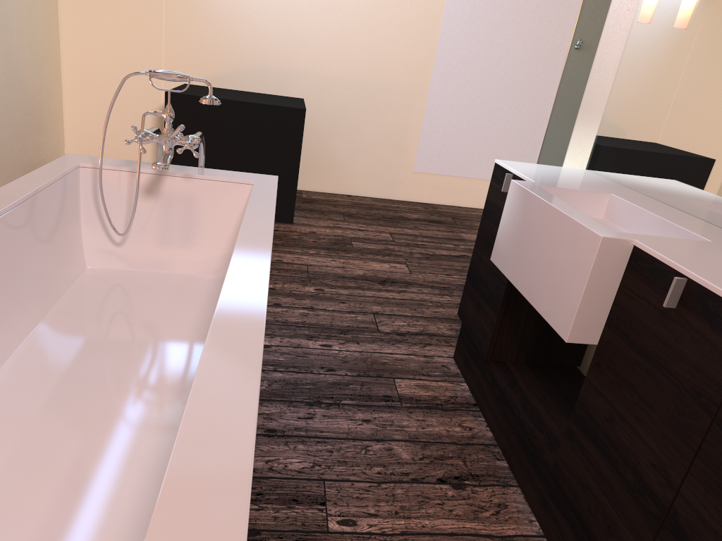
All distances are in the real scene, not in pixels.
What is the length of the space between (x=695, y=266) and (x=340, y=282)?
7.42 ft

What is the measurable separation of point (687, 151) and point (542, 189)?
426 millimetres

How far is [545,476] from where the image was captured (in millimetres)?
1754

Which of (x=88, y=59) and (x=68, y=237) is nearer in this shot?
(x=68, y=237)

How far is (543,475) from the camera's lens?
1.77 meters

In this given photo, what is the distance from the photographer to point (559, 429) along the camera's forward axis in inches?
73.1

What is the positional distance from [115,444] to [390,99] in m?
4.27

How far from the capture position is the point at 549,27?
5009 millimetres

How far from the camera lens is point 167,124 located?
2098mm

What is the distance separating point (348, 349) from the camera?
262cm

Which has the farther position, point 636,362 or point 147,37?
point 147,37

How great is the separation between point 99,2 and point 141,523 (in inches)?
180

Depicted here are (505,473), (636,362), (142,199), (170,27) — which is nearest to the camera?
(636,362)

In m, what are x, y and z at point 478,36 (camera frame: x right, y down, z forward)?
(0.94, -2.06, 4.99)

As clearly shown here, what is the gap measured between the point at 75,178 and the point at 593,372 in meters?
1.84

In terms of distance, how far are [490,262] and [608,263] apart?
2.86ft

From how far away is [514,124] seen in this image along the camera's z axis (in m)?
5.29

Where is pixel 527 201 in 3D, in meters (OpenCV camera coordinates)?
(0.48, -0.27, 1.79)

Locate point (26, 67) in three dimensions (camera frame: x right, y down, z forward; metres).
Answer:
(-2.21, -1.51, 4.13)

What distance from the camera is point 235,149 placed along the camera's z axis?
159 inches

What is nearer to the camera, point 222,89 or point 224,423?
point 224,423

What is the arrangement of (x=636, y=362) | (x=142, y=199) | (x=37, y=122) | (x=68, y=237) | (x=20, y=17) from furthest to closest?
(x=37, y=122)
(x=20, y=17)
(x=142, y=199)
(x=68, y=237)
(x=636, y=362)

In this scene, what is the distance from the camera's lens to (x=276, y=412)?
6.94 feet
